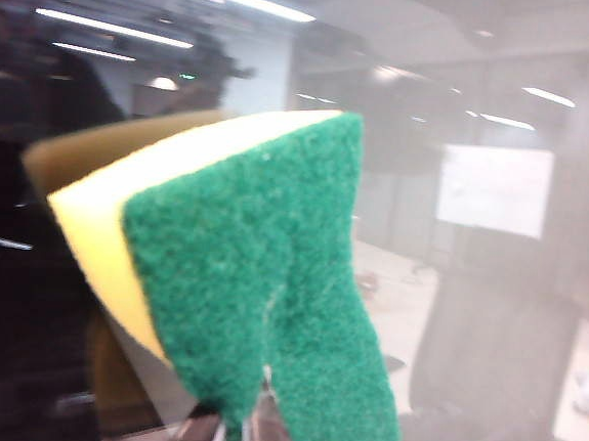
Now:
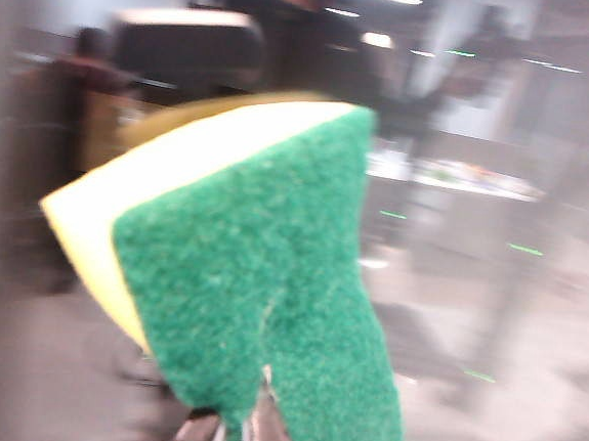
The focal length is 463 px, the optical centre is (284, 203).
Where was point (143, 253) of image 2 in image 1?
moved
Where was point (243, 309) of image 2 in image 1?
moved
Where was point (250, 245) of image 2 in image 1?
moved
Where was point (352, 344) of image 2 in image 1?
moved
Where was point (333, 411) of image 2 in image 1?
moved
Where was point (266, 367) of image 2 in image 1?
moved
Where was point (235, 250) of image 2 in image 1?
moved
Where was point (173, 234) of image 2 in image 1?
moved
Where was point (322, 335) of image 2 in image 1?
moved
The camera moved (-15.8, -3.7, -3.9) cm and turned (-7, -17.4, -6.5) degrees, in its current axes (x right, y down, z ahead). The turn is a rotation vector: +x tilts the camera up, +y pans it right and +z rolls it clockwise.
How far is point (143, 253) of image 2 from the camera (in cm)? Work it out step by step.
Same point in image 1: it moved, so can't triangulate
Depth ≈ 7.3 cm
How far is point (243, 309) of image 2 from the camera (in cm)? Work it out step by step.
Same point in image 1: it moved, so can't triangulate
Depth ≈ 8.3 cm
